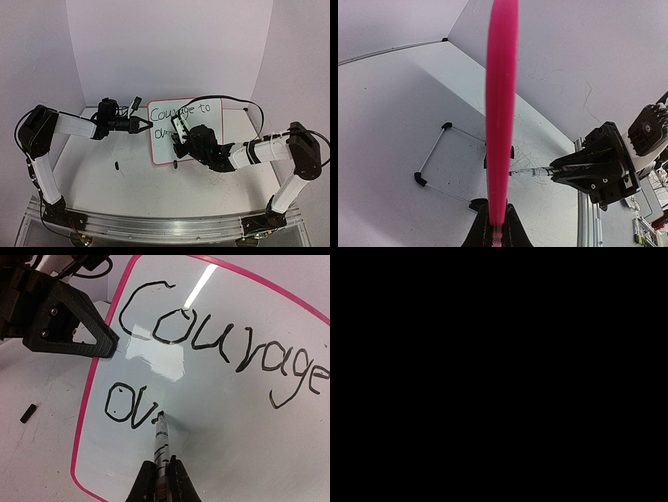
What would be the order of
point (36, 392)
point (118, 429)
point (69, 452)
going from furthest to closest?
point (36, 392)
point (69, 452)
point (118, 429)

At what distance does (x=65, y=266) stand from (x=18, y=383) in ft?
1.040

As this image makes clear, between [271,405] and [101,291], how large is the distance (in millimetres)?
782

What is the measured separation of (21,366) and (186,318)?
1.420ft

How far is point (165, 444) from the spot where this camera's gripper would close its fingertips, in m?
0.015

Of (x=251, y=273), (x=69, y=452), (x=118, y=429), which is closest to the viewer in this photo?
(x=251, y=273)

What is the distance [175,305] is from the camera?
0.133 m

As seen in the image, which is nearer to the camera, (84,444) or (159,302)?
(159,302)

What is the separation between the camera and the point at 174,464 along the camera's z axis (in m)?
0.081

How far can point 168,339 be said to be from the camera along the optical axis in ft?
0.453

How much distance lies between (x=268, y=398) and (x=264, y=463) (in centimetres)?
6.5

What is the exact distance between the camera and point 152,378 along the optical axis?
5.73 inches

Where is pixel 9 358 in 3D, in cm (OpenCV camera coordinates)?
(-41.5, -5.5, 36.4)

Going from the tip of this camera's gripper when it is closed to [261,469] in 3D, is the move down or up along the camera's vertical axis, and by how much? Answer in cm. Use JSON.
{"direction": "down", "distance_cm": 3.6}

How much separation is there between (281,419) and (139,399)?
0.128 meters

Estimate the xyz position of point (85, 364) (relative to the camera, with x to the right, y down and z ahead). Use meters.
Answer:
(-0.180, -0.036, 0.396)

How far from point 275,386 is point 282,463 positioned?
0.080 metres

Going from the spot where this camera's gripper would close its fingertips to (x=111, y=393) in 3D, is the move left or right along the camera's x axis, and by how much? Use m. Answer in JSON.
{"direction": "left", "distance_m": 0.046}

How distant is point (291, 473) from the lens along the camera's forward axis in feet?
0.428

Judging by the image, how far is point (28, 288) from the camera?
0.102m

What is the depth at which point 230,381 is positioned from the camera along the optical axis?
13.4 cm

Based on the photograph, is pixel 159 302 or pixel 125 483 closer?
pixel 159 302

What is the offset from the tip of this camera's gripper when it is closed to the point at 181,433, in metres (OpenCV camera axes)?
(0.015, -0.004, 0.054)

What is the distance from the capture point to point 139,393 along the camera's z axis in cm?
14.9

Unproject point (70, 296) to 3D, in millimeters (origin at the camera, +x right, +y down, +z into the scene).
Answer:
(-76, -69, 123)

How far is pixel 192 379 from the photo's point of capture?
0.139m

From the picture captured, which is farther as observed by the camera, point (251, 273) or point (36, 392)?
point (36, 392)
